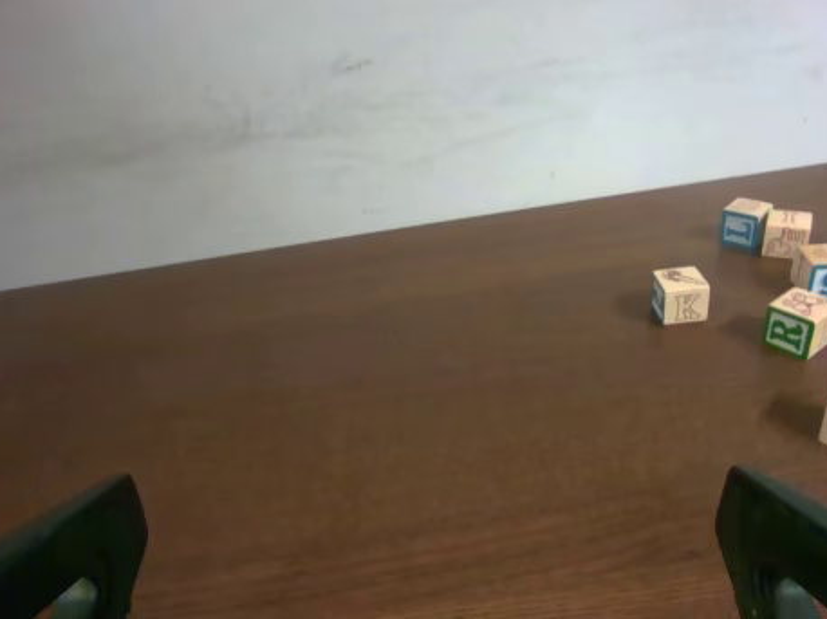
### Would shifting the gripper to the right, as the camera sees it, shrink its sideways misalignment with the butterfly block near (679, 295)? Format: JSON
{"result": "yes"}

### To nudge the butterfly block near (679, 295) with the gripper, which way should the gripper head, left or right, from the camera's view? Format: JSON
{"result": "right"}

